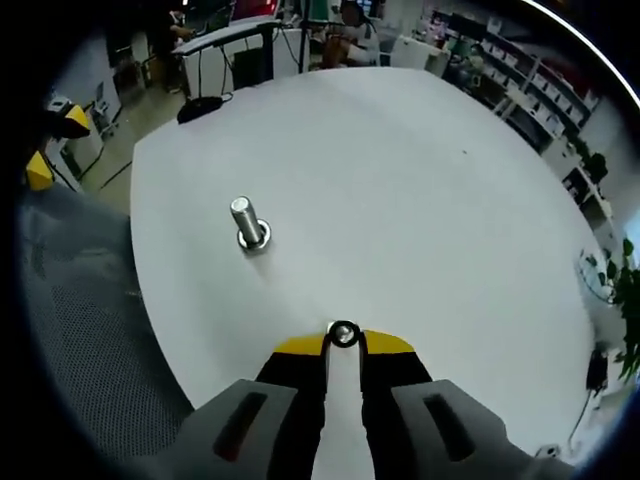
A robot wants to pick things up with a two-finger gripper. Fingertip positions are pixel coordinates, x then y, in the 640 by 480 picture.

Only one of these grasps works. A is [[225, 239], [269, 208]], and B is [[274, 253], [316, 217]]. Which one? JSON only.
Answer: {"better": "A", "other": "misses"}

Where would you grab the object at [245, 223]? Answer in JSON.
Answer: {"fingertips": [[228, 234], [268, 215]]}

